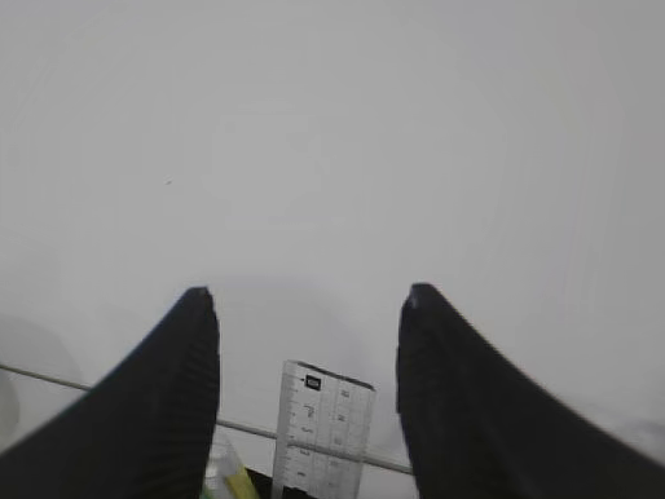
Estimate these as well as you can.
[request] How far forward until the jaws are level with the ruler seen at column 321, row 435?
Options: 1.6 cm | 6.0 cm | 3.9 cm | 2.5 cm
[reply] 6.0 cm
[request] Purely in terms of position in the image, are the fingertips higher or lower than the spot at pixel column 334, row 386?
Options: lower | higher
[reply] higher
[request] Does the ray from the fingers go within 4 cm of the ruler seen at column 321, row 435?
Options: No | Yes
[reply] No
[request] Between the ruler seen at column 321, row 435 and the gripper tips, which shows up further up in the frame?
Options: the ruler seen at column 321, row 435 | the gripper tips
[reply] the gripper tips
